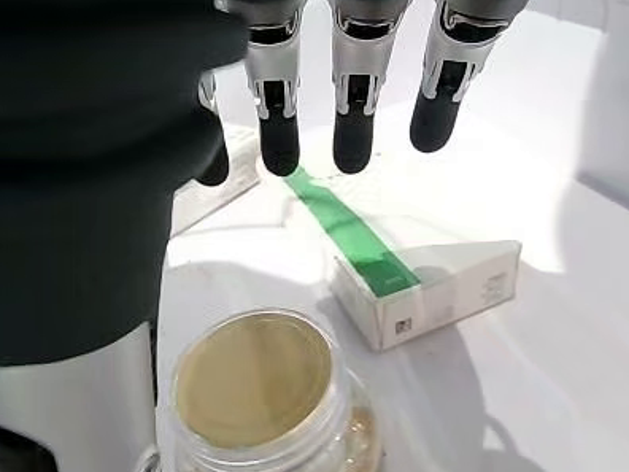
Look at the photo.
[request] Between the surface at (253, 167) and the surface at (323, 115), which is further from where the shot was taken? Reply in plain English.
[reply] The surface at (323, 115) is the more distant one.
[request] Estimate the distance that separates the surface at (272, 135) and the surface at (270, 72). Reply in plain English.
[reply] approx 2.0 centimeters
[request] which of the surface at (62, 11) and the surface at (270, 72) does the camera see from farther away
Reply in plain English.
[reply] The farther one is the surface at (270, 72).
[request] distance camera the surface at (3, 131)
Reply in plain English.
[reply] That's 4.8 centimeters.
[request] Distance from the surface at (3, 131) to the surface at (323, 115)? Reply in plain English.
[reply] It's about 38.7 centimeters.
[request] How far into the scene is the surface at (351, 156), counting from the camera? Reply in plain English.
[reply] Its depth is about 16.6 centimeters.
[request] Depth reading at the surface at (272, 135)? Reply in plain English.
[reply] 15.0 centimeters, roughly.
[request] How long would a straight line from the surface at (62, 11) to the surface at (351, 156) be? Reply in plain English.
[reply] Close to 12.5 centimeters.
